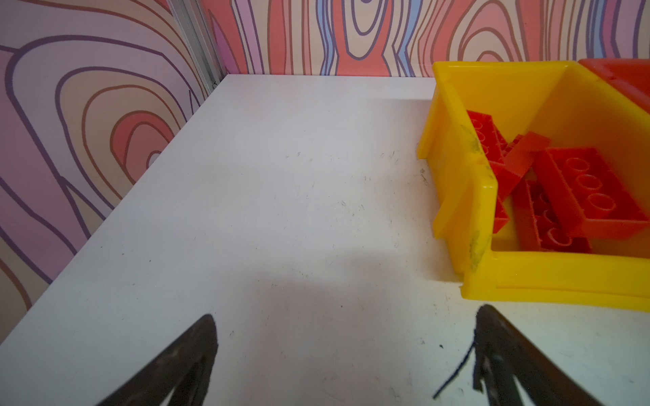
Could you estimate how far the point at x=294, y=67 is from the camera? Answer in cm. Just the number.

42

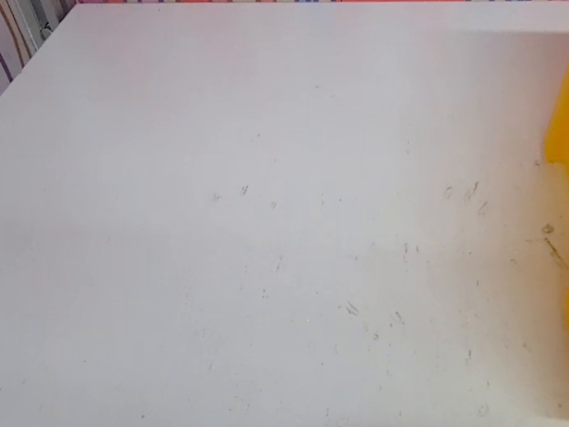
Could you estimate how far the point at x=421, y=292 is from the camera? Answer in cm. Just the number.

22

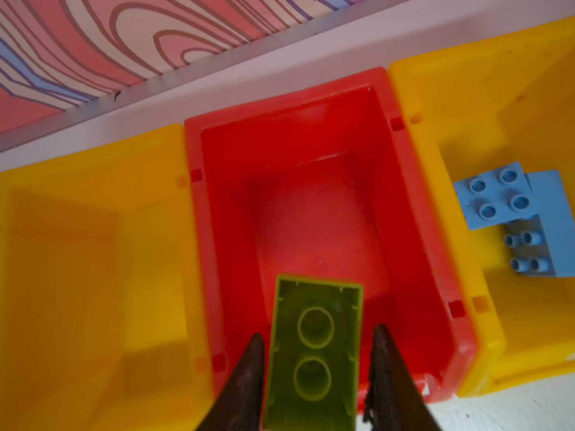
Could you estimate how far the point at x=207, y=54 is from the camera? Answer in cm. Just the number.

27

